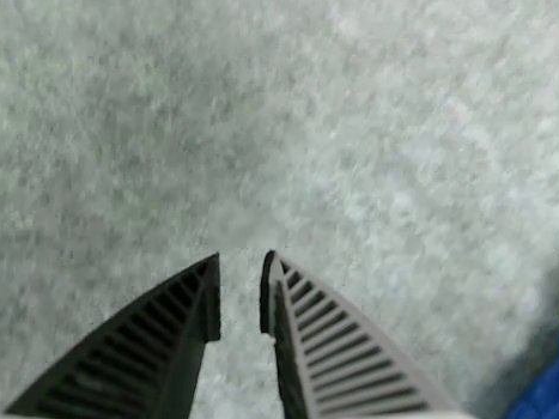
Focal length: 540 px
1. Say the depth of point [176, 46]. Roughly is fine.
About 20 centimeters.
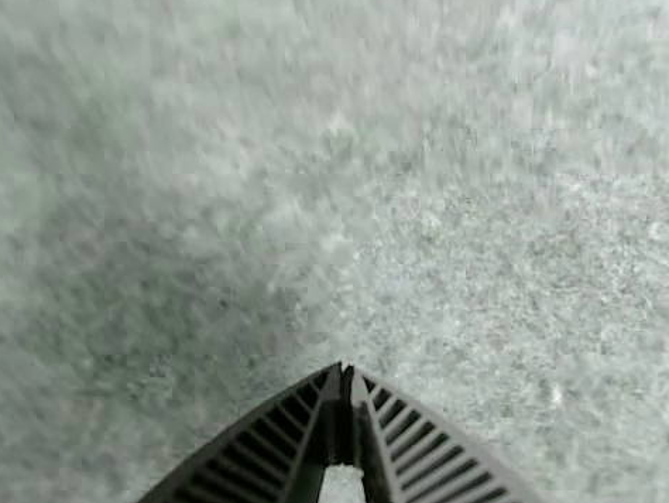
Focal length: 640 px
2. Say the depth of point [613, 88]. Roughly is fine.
About 20 centimeters.
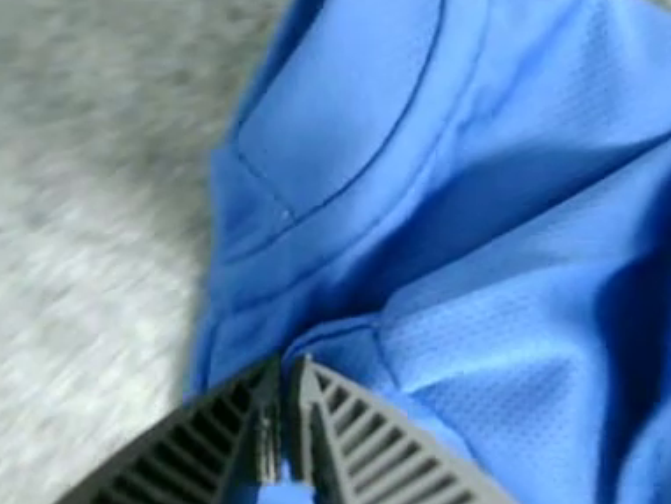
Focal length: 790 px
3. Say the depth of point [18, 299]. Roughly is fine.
About 16 centimeters.
